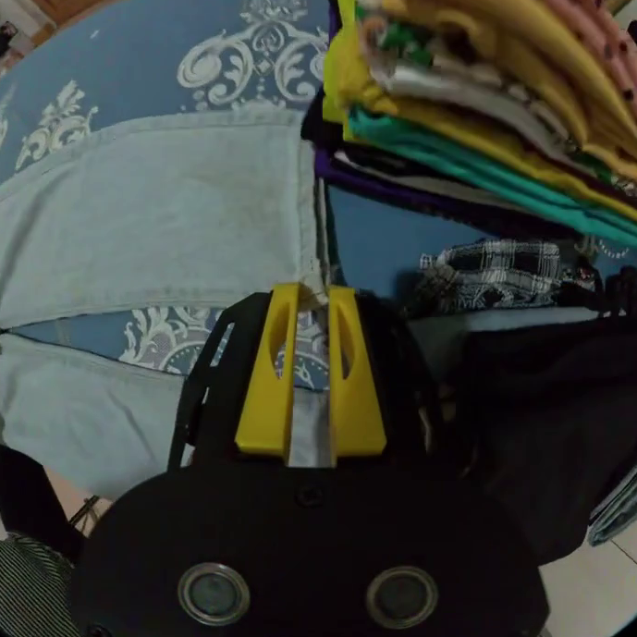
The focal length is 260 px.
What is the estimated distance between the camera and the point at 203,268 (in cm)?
29.2

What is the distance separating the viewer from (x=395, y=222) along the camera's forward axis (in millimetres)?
294

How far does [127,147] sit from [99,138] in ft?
0.26

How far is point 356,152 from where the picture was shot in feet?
0.72

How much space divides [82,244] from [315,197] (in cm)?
35.8

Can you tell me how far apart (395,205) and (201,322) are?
0.28 meters

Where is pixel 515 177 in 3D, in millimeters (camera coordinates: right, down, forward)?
(178, -119, 169)

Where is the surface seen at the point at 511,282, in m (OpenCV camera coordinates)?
(0.251, -0.041, 0.279)

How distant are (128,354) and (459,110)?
0.46 metres

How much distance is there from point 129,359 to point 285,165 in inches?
13.26

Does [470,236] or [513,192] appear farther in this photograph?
[470,236]

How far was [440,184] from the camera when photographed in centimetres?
23.1

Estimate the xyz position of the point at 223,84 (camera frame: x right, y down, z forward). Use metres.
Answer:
(-0.134, -0.328, 0.256)

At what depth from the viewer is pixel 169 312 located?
0.30m

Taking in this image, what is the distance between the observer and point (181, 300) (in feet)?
0.97

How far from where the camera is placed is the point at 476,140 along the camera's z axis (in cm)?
14.5

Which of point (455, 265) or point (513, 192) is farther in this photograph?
point (455, 265)

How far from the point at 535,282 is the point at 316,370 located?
31.4 cm

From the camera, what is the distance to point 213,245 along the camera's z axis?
0.29 m

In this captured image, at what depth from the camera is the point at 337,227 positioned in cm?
29.0
